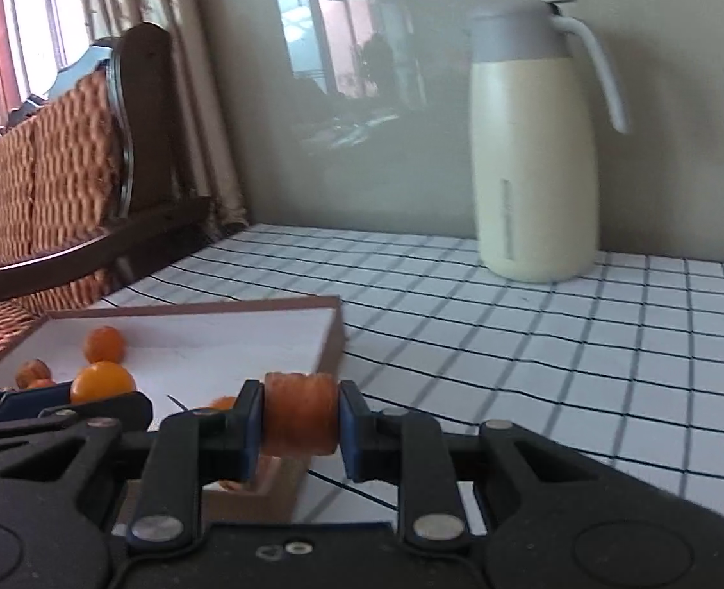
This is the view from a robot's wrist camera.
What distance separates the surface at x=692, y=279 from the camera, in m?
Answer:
0.406
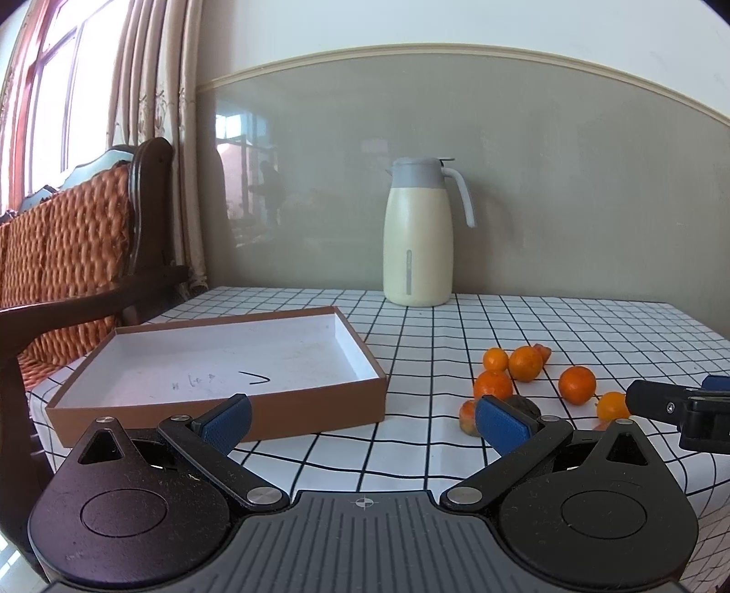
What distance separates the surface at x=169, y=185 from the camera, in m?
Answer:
0.714
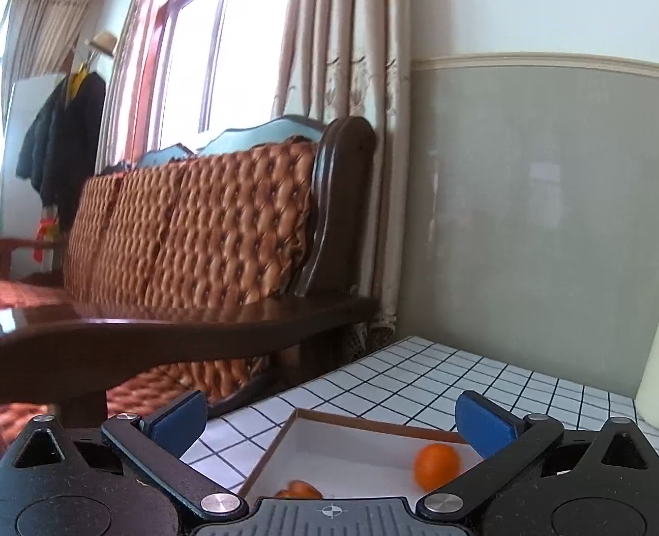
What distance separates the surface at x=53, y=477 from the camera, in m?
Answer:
0.053
